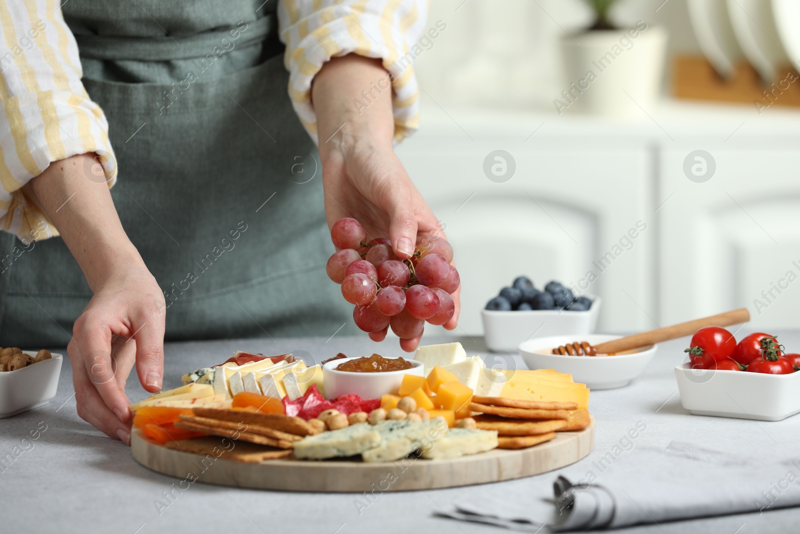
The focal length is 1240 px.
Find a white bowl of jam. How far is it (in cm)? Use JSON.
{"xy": [367, 376], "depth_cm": 82.0}
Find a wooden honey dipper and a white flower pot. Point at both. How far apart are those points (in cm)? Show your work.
Wooden honey dipper: pixel (654, 335), depth ~ 98.7 cm
White flower pot: pixel (613, 70), depth ~ 163.4 cm
Offset across the image ~ 32.1 cm
Depth offset = 163.4 - 98.7 = 64.7 cm
Distance = sqrt(offset across the image**2 + depth offset**2) = sqrt(32.1**2 + 64.7**2) = 72.2 cm
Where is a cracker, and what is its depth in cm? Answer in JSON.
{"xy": [226, 450], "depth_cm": 75.9}
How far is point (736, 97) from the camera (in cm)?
170.7
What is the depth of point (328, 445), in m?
0.74
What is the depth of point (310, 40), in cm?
104.4
